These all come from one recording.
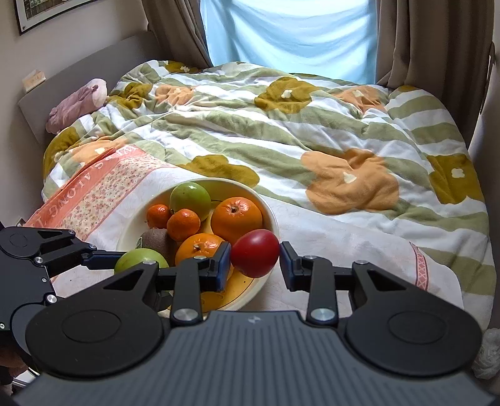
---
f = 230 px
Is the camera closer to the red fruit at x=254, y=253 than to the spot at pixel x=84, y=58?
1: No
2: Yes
2
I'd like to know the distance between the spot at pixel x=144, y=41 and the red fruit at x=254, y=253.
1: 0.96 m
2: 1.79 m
2
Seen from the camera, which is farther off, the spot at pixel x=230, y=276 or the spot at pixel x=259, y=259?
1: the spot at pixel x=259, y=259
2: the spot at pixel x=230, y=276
2
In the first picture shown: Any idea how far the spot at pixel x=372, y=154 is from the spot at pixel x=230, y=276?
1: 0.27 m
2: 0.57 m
2
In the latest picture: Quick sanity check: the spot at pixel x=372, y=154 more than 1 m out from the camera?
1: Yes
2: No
2
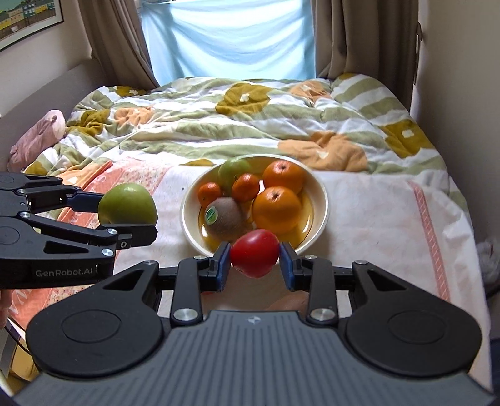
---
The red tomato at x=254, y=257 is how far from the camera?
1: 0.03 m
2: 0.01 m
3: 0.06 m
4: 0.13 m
4
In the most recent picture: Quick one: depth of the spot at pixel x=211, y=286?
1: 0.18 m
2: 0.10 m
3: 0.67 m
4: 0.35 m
2
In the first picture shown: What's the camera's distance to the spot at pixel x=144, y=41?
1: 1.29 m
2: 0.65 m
1
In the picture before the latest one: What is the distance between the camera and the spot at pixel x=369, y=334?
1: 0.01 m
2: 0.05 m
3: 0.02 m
2
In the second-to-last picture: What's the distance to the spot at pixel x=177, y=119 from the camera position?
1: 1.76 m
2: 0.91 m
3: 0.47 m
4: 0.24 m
2
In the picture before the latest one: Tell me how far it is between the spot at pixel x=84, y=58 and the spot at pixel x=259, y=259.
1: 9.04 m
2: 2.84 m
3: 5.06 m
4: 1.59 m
4
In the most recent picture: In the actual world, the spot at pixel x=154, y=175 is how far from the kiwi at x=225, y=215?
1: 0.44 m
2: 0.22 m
2
